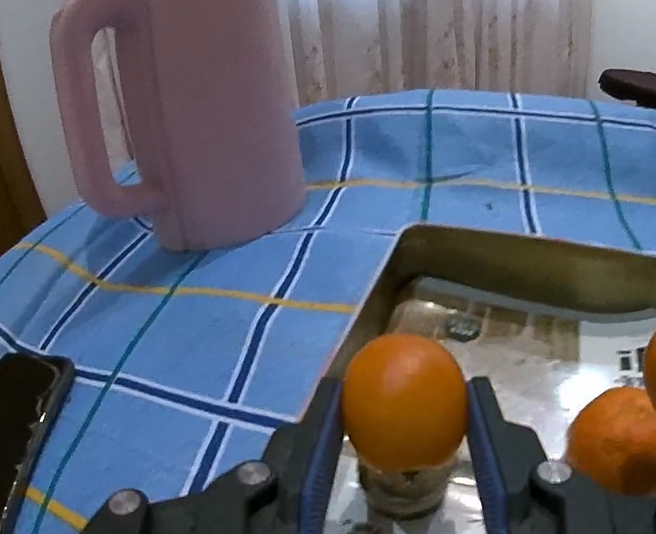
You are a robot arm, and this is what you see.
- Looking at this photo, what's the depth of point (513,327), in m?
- 0.208m.
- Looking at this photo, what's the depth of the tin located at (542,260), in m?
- 0.200m.
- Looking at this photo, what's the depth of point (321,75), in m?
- 1.075m.
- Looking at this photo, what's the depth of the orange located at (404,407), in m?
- 0.101m.
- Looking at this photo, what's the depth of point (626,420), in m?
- 0.114m.
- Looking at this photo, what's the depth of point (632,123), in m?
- 0.307m.
